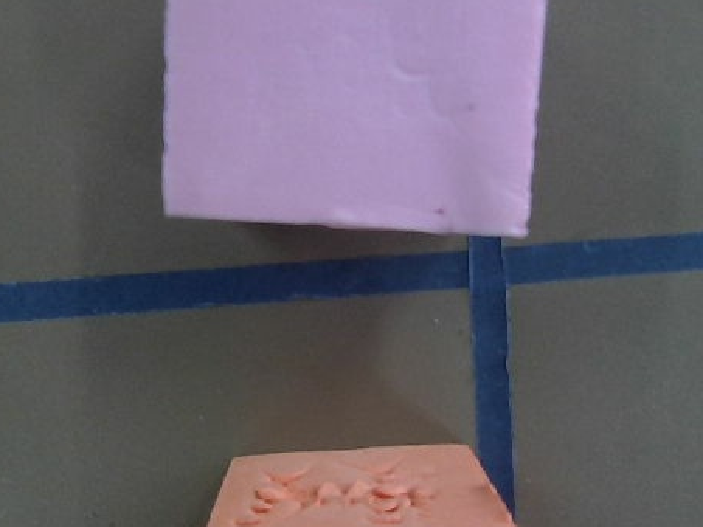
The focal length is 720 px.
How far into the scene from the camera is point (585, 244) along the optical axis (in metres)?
0.18

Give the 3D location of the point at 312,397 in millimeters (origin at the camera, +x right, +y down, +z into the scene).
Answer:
(-10, 35, 186)

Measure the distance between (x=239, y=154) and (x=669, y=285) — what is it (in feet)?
0.41

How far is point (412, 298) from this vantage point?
18.4 centimetres

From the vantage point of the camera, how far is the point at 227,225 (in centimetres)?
18.0

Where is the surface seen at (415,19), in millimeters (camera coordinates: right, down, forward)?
(10, -40, 120)

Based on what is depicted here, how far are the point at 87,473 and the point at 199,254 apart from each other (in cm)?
6.4

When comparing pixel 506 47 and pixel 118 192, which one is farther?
pixel 118 192

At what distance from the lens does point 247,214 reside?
12.1cm

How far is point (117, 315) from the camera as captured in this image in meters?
0.18

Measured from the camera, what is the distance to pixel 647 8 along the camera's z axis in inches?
7.11

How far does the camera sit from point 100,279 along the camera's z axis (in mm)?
180

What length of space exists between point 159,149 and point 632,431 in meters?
0.14

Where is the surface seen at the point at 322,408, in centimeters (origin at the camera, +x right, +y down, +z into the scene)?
(-0.8, 3.8, 18.6)

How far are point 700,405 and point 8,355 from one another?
0.18m

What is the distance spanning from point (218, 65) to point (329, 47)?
0.061 feet

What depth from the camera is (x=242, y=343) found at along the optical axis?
0.18 meters

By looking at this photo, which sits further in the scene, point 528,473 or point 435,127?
point 528,473

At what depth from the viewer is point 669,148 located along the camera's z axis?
0.605 ft
